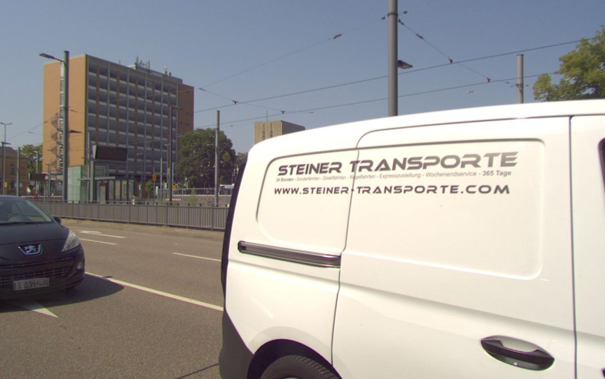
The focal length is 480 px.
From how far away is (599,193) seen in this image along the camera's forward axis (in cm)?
152

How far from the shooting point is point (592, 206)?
149cm

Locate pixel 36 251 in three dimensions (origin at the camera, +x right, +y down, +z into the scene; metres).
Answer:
(-3.42, 0.77, 6.07)

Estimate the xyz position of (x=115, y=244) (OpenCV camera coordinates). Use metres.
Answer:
(-5.55, 1.59, 14.07)

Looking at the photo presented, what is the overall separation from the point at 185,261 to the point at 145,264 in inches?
39.2

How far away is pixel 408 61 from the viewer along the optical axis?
205 cm

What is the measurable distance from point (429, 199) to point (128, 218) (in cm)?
1999

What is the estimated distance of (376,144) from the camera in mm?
2180

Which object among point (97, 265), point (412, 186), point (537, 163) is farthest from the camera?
point (97, 265)

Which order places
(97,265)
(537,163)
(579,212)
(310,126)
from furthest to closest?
(97,265) > (310,126) > (537,163) > (579,212)

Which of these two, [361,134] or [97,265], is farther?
[97,265]

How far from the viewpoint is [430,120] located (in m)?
2.01

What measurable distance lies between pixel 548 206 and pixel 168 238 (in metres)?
16.3

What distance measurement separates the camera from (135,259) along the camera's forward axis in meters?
10.5

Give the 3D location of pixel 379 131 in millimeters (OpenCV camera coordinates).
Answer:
(349, -259, 2166)

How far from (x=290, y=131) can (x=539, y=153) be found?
4.20ft

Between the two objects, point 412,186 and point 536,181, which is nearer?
point 536,181

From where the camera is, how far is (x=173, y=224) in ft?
59.2

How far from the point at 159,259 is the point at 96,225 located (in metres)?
12.7

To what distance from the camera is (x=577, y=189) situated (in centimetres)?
160

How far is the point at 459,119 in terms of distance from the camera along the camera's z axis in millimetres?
1888

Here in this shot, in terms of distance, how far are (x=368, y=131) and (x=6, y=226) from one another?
244 inches

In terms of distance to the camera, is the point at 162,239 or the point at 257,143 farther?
the point at 162,239
